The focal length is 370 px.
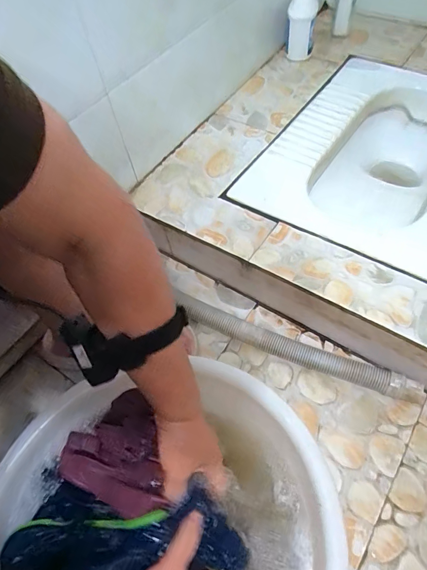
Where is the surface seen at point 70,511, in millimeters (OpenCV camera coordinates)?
(-145, 233, 372)

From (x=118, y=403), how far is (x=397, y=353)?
38.8 cm

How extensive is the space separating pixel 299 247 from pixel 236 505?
368mm

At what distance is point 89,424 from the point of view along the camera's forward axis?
447 millimetres

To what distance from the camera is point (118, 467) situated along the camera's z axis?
401 mm

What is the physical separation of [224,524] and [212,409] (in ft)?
0.41

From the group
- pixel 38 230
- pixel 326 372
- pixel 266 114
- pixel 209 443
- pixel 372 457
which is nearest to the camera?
pixel 38 230

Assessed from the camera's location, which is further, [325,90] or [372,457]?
[325,90]

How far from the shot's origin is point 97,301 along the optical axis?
299mm

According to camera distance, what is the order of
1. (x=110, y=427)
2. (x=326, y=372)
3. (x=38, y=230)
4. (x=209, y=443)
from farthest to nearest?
(x=326, y=372) → (x=110, y=427) → (x=209, y=443) → (x=38, y=230)

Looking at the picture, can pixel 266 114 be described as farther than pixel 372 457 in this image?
Yes

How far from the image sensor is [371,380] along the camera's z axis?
522mm

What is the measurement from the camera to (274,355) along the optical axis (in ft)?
1.93

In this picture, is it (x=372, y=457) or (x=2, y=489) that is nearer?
(x=2, y=489)

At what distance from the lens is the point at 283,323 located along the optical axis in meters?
0.62

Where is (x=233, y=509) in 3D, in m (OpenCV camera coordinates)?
(0.023, 0.245, 0.387)

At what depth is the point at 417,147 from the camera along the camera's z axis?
854 millimetres

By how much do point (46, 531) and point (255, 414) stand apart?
237 mm

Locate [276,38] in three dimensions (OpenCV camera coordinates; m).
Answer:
(0.167, -0.637, 0.985)

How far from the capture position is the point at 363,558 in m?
0.43

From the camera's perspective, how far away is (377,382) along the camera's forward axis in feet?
1.70

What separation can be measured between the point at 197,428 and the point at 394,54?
3.450 ft

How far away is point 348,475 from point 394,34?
1.02 m
